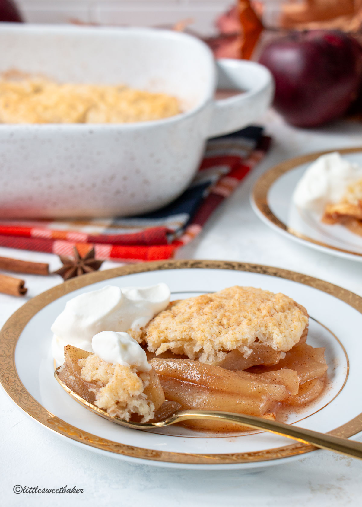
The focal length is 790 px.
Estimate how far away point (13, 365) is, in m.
0.39
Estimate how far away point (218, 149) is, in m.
0.73
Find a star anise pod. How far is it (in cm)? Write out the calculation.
Location: (78, 264)
Opposite edges: (53, 272), (102, 260)
Size in the image = √((102 − 53)² + (272 − 260)²) = 50 px
Real size ≈ 3.2 cm
Distance = focal length × real size / size in the image = 790 × 3.2 / 50 = 50.6 cm
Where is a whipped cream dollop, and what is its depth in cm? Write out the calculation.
Location: (105, 315)
Opposite edges: (53, 335), (169, 290)
Size in the image = √((169 − 53)² + (335 − 290)²) = 124 px
Real size ≈ 6.3 cm
Distance = focal length × real size / size in the image = 790 × 6.3 / 124 = 40.1 cm
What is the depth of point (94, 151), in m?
0.55
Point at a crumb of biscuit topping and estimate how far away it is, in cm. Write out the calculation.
Location: (225, 324)
Opposite edges: (139, 337), (306, 315)
Size in the image = √((306 − 139)² + (337 − 315)²) = 168 px
Real size ≈ 8.5 cm
Distance = focal length × real size / size in the image = 790 × 8.5 / 168 = 40.0 cm
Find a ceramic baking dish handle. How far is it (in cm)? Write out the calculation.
Location: (243, 101)
Opposite edges: (222, 134), (254, 62)
Size in the image = √((254 − 222)² + (134 − 62)²) = 79 px
Real size ≈ 6.2 cm
Distance = focal length × real size / size in the image = 790 × 6.2 / 79 = 62.0 cm
